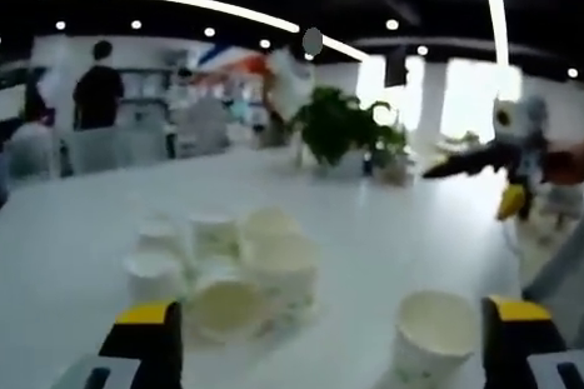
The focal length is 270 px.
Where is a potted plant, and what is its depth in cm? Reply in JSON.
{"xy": [338, 129], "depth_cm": 81.9}
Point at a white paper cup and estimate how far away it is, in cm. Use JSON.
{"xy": [438, 323], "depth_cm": 17.2}
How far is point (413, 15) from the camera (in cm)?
350.4
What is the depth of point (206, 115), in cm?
230.1
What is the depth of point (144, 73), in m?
3.701
